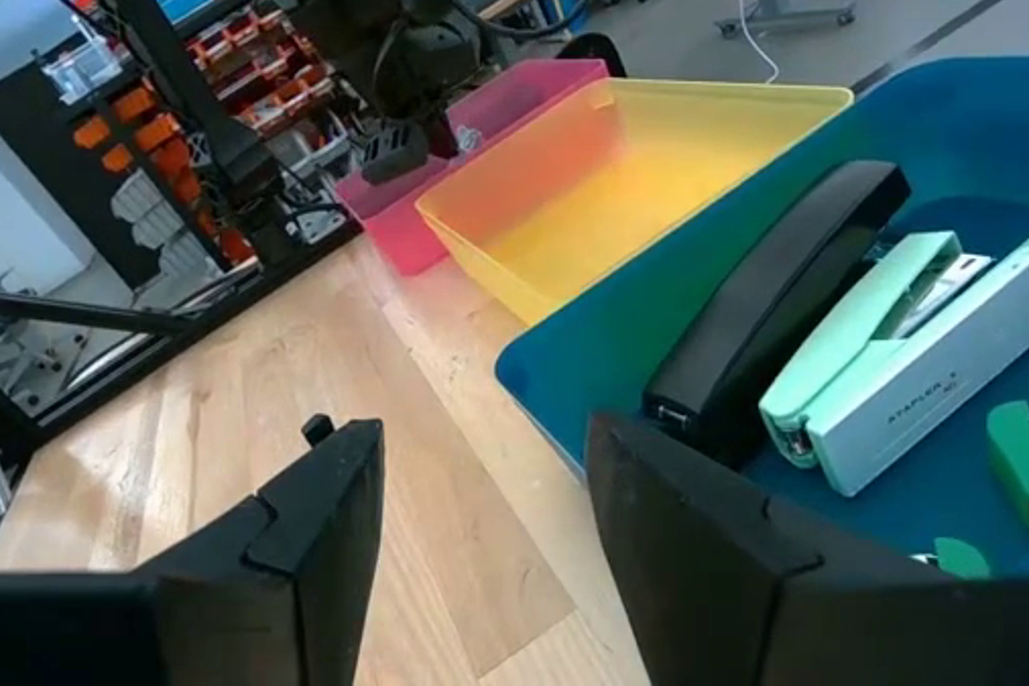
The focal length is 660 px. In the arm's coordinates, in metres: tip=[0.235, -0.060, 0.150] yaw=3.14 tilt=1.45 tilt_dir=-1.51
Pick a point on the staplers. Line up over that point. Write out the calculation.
Staplers: pixel (865, 330)
Spot straight below the gripper: below the image
Error right in the image ~ 0.111 m
Error up in the image ~ 0.128 m
Image right, in the arm's axes = (cos(yaw), sin(yaw)) = (cos(3.14), sin(3.14)) = (-1.000, 0.002)
Image up, in the arm's axes = (-sin(yaw), cos(yaw)) = (-0.002, -1.000)
Move = error right * image right + error up * image up = 0.111 * (-1.000, 0.002) + 0.128 * (-0.002, -1.000) = (-0.111, -0.128) m
New position = tip + move = (0.235, -0.060) + (-0.111, -0.128) = (0.124, -0.188) m
Length of the move = sqrt((-0.111)**2 + (-0.128)**2) = 0.169 m
Lined up before moving (within 0.02 m)? 0.169 >= 0.02, so no
